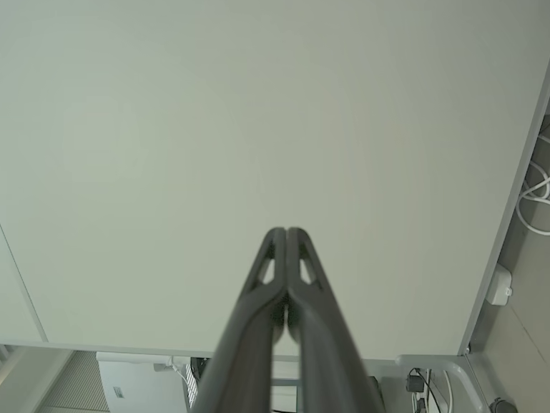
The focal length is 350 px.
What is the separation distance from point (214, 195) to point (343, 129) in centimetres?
30.3

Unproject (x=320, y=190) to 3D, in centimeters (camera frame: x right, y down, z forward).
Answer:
(9.7, -3.3, 74.1)

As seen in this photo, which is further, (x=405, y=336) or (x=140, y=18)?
(x=405, y=336)

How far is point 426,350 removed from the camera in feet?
3.052

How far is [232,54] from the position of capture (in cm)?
63.8

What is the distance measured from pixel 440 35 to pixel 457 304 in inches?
24.65

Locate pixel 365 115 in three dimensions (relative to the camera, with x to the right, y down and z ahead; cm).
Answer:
(17.4, -17.4, 66.7)

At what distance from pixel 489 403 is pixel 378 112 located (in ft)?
2.738

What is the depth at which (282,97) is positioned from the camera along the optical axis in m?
0.665

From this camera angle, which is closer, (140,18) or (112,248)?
(140,18)

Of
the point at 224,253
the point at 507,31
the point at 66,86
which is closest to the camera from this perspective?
the point at 507,31

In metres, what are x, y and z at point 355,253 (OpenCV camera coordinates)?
(0.187, 0.109, 0.804)

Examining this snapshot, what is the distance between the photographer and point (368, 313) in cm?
88.3

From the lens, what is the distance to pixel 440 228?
0.760m

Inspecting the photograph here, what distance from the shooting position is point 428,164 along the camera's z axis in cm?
69.7

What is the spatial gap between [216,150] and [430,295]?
620 mm

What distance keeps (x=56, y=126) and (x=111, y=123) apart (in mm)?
113

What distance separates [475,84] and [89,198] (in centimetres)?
82.2

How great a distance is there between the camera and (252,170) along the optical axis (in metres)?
0.734

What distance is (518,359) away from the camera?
77.5cm

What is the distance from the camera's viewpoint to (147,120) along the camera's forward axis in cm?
70.2

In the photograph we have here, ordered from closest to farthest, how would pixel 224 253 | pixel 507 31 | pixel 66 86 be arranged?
pixel 507 31
pixel 66 86
pixel 224 253
